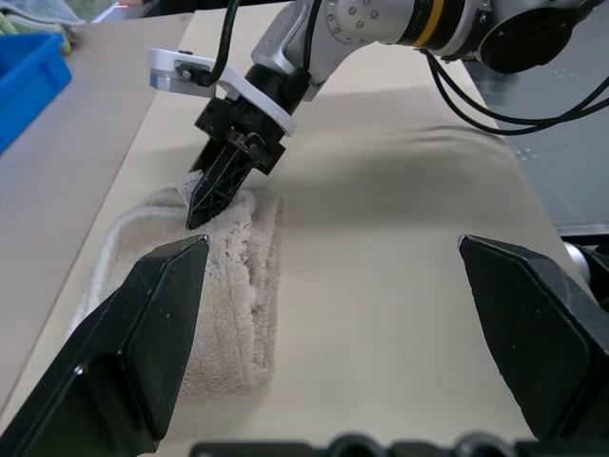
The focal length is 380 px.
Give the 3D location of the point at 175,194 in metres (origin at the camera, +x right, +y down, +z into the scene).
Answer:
(-0.103, -0.029, 0.303)

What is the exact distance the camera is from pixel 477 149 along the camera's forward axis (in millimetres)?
327

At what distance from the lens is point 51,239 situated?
311 mm

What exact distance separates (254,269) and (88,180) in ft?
0.719

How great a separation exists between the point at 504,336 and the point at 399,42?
0.820 ft

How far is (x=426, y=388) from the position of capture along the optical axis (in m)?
0.205

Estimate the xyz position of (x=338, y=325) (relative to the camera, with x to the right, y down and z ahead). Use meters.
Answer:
(0.021, 0.059, 0.233)

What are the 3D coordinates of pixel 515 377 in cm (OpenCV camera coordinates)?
(4.4, 3.1, 7.8)

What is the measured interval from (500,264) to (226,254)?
0.596ft

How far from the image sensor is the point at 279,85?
10.68 inches

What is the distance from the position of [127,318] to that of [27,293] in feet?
0.920

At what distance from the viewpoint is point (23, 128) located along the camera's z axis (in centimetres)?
42.9

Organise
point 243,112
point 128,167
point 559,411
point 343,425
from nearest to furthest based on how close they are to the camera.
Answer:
1. point 559,411
2. point 343,425
3. point 243,112
4. point 128,167

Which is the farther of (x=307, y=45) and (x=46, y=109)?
(x=46, y=109)

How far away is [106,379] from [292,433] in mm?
164

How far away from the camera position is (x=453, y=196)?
0.295 m

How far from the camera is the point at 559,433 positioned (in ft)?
0.215

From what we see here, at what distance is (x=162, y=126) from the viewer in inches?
15.88

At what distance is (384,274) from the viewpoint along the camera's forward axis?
0.253 meters

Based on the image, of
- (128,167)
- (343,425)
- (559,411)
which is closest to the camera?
(559,411)

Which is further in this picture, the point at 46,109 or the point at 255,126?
the point at 46,109

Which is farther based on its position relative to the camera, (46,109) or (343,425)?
(46,109)

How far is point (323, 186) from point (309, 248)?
2.55 inches
